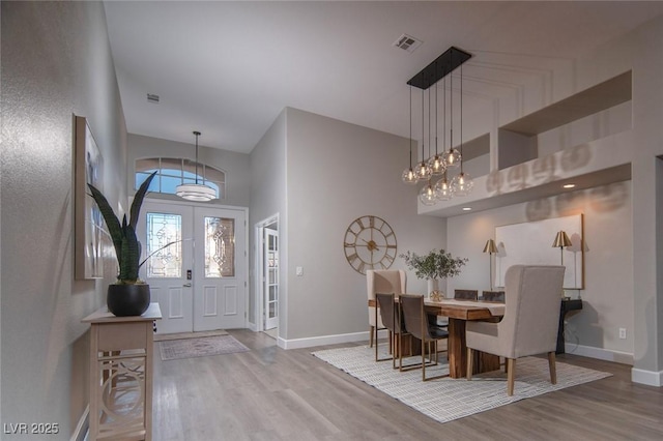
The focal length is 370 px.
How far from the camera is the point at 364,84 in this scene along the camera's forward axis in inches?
192

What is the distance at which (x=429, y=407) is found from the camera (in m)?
3.01

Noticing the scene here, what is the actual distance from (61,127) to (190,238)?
16.2ft

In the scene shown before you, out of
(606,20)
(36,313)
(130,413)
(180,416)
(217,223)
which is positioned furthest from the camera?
(217,223)

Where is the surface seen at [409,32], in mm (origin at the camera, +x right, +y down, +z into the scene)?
(807, -1941, 3781)

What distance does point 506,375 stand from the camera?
392 cm

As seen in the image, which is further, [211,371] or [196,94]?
[196,94]

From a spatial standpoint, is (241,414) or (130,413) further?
(241,414)

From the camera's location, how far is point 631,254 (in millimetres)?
4309

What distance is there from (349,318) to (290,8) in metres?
4.28

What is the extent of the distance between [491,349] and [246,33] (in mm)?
3948

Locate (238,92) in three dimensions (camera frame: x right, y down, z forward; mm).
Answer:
(-1287, -1776, 5086)

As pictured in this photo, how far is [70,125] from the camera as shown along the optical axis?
2.23 meters

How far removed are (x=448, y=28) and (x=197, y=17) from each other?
2.48 meters

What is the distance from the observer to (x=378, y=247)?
245 inches

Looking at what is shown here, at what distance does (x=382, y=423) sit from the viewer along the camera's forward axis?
108 inches

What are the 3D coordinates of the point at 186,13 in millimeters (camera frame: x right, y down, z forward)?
(-1377, -1969, 3490)

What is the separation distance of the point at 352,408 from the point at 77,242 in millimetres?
2396

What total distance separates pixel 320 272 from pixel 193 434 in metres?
3.18

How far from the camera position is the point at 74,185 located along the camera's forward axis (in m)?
2.28

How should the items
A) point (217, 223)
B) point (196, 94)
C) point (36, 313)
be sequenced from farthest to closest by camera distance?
point (217, 223), point (196, 94), point (36, 313)

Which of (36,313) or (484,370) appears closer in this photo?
(36,313)

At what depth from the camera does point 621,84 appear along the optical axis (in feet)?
13.3
